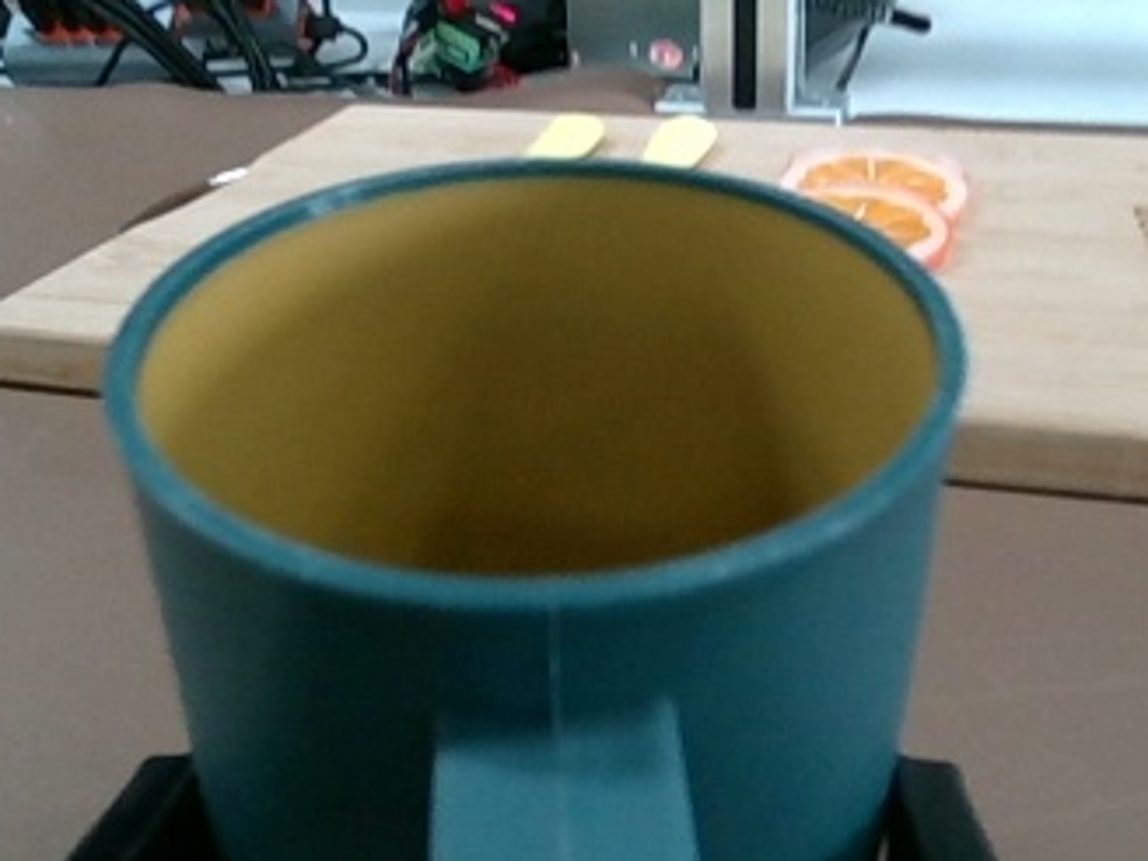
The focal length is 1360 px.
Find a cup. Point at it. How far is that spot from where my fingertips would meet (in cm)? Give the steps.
Where the fingertips would meet: at (548, 860), depth ≈ 16.4 cm
Cup: at (533, 470), depth ≈ 18.6 cm
Forward = object depth − fingertip depth = 18.6 − 16.4 = 2.2 cm
Right of the fingertips ≈ -0.3 cm
Down from the fingertips ≈ -4.5 cm
Distance = √(forward² + right² + down²) = √(2.2² + (-0.3)² + (-4.5)²) = 5.0 cm
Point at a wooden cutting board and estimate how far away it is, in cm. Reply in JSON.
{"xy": [1139, 376], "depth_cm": 30.5}
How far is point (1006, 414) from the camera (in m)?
0.292
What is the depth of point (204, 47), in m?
0.738
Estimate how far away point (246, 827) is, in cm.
12.1
